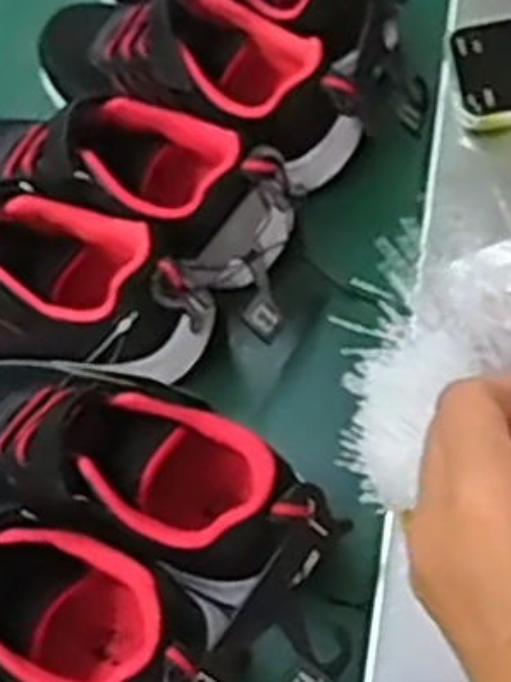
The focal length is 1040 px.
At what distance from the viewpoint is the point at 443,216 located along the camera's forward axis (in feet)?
1.795

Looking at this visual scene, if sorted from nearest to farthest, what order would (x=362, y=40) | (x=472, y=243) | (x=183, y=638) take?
1. (x=183, y=638)
2. (x=472, y=243)
3. (x=362, y=40)

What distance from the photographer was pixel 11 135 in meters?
0.622

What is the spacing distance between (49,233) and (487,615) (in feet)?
1.217

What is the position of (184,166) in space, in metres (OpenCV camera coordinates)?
(-0.039, -0.098, 0.599)

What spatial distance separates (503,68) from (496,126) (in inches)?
1.52

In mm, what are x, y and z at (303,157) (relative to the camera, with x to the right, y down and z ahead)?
(28, -103, 593)

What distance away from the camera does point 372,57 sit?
23.54 inches

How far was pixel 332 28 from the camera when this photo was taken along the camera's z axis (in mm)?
598

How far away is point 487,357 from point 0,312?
279 millimetres

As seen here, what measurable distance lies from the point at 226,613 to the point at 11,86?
43.7 centimetres

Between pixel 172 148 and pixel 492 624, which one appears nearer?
pixel 492 624

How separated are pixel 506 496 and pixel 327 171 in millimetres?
357

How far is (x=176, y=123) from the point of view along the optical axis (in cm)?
58.2

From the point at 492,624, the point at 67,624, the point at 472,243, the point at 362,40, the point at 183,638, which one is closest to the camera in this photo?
the point at 492,624

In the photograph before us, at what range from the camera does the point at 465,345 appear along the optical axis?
0.345 m

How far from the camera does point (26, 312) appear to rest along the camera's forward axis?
1.750 ft

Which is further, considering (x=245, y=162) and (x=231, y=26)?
(x=231, y=26)

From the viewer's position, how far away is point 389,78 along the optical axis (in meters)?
0.601

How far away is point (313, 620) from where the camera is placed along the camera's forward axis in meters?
0.447

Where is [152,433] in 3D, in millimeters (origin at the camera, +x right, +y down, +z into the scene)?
(-47, 43, 483)

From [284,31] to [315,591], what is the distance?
32.1 centimetres

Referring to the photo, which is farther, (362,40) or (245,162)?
(362,40)
